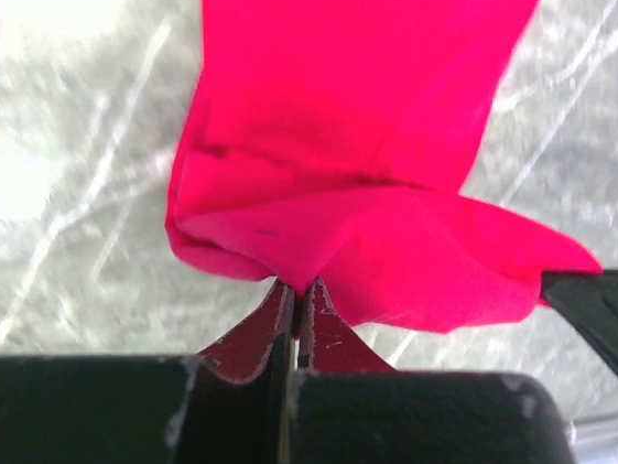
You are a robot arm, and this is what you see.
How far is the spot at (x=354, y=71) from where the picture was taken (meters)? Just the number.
0.269

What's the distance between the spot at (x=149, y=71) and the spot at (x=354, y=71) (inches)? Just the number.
4.7

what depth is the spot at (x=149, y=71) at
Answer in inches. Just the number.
9.1

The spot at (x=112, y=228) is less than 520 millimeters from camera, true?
Yes.

